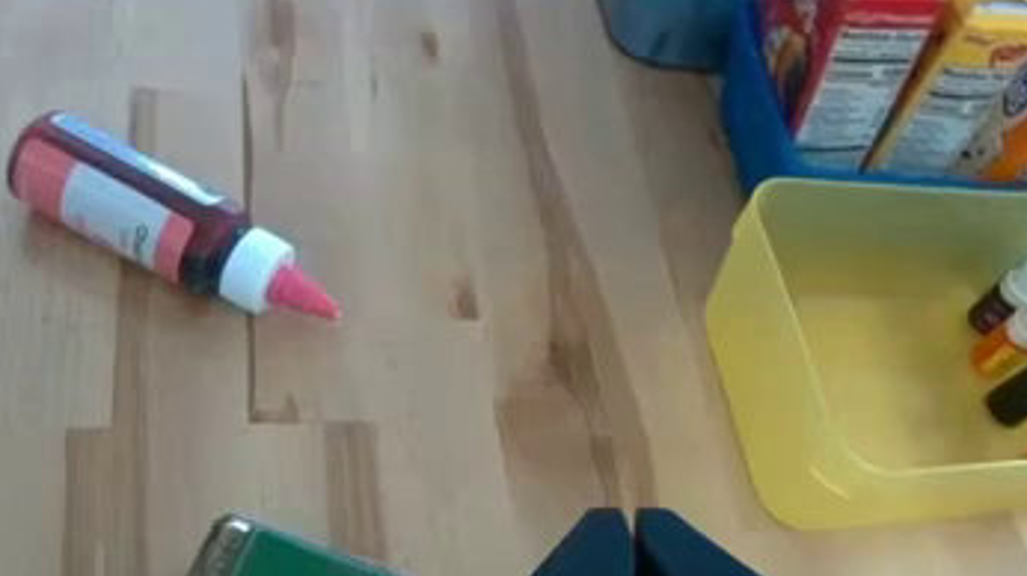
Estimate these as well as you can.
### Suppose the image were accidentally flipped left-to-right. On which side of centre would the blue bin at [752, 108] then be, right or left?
left

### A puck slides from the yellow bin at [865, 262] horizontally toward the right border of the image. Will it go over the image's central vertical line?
no

